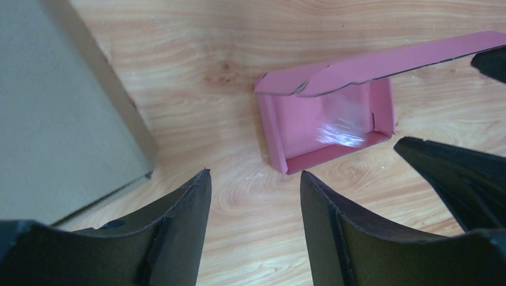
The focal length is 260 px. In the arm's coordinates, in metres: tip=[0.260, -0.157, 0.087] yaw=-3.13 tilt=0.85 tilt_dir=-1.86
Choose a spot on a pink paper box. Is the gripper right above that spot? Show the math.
Pink paper box: pixel (352, 75)
Spot straight below the gripper: (225, 156)
Gap right in the picture ~ 0.036 m
Gap up in the picture ~ 0.054 m
Picture right, in the arm's axes = (cos(yaw), sin(yaw)) = (cos(-3.13), sin(-3.13)) = (-1.000, -0.012)
Picture up, in the arm's axes = (-sin(yaw), cos(yaw)) = (0.012, -1.000)
Move = gap right * picture right + gap up * picture up = 0.036 * (-1.000, -0.012) + 0.054 * (0.012, -1.000) = (-0.035, -0.054) m
New position = tip + move = (0.260, -0.157) + (-0.035, -0.054) = (0.225, -0.211) m
Distance to move = sqrt((-0.035)**2 + (-0.054)**2) = 0.064 m
Lined up (within 0.02 m)? 0.064 >= 0.02, so no
